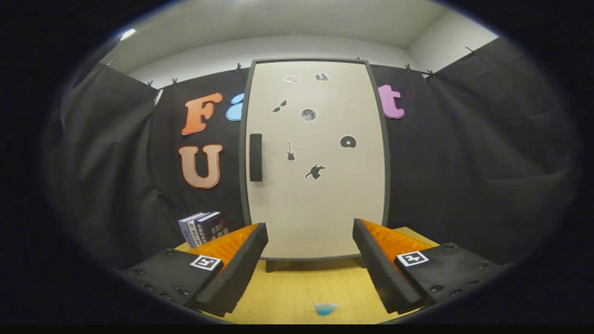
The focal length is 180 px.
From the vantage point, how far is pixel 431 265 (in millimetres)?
57

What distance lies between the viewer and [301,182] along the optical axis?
1.464ft

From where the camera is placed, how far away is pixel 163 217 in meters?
0.984

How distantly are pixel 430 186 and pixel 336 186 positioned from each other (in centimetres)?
83.1

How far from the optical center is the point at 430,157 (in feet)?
2.922

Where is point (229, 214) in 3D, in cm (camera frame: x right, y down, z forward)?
(-38.9, 31.4, 96.4)

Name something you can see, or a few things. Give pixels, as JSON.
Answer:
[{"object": "pale wooden tabletop", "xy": [292, 293]}]

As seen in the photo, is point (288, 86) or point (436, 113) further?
point (436, 113)

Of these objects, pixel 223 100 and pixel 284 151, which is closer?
pixel 284 151

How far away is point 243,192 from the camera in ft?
1.483

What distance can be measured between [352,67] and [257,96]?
0.998 feet

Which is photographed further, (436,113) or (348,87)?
(436,113)

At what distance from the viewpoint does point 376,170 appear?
438 millimetres

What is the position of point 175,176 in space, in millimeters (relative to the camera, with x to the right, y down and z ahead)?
(-812, 81, 1014)

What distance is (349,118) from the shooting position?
0.446m

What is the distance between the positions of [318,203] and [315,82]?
0.379 metres

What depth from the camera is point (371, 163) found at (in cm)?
43.9

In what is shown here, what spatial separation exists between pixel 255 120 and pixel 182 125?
2.873ft
